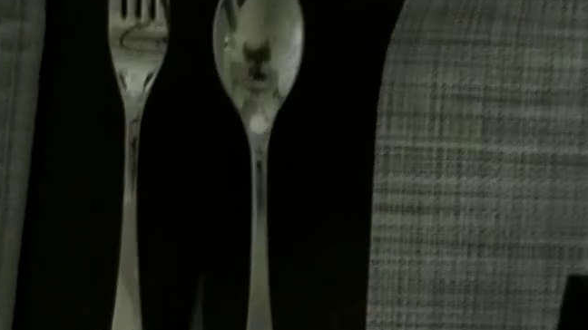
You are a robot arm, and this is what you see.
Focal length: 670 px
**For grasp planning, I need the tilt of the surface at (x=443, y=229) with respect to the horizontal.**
0°

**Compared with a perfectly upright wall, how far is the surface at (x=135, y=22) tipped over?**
86°

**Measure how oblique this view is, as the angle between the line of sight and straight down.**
8°

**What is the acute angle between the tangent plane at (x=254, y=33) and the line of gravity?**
87°

